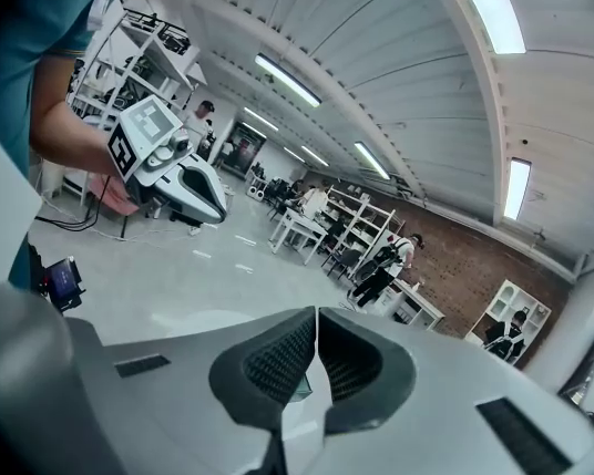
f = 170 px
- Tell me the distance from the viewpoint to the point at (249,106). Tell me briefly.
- Close to 4.38m.
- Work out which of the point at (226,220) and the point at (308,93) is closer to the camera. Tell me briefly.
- The point at (308,93).
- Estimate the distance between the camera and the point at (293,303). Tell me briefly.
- Depth: 2.18m.
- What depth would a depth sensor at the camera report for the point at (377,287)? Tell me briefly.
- About 2.85m.
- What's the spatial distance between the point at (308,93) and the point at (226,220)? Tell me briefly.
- Best guess: 2.74m.
